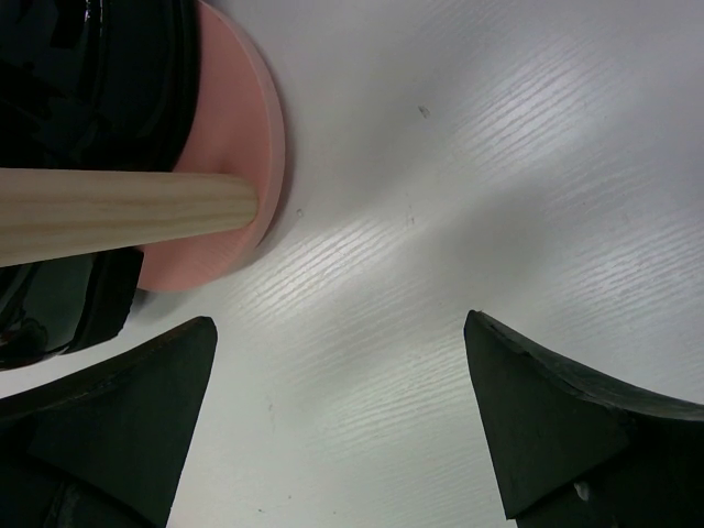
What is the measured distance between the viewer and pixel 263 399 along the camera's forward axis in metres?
0.295

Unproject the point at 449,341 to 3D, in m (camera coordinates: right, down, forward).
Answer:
(0.053, 0.042, 0.243)

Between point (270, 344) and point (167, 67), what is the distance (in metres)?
0.171

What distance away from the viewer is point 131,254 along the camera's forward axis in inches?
10.88

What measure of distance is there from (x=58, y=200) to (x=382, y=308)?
167 mm

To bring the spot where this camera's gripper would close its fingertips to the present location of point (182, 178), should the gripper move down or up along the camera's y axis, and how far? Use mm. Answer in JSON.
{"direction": "up", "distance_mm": 58}

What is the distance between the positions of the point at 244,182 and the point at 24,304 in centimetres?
13.0

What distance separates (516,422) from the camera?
10.1cm

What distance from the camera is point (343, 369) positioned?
10.61 inches

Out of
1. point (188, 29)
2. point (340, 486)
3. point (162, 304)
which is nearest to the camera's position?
point (188, 29)

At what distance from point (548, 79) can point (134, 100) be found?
20.1 cm

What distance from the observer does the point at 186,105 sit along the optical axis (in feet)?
0.783

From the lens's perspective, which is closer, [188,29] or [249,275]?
[188,29]

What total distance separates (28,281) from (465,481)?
262 millimetres

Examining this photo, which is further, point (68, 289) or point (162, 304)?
point (162, 304)

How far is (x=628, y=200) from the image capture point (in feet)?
0.663

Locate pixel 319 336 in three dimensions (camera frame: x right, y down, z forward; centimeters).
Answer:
(-2.2, 4.3, 27.1)

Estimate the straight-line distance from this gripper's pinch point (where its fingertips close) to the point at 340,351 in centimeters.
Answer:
12.3

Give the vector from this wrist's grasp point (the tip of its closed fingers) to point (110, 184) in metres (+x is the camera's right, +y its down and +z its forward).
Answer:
(-0.083, -0.049, 0.007)

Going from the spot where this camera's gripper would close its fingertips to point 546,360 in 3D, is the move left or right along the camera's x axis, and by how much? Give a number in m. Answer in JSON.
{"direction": "right", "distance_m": 0.048}

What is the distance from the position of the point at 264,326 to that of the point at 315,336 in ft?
0.120

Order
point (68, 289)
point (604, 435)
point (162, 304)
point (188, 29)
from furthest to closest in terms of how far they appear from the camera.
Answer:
point (162, 304) → point (68, 289) → point (188, 29) → point (604, 435)

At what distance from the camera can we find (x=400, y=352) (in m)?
0.254

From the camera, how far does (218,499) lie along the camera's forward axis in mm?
326

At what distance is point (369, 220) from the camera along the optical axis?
0.247 metres

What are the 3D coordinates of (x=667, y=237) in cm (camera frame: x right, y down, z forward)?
(14.5, -1.4, 19.9)

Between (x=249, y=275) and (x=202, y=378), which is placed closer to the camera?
(x=202, y=378)
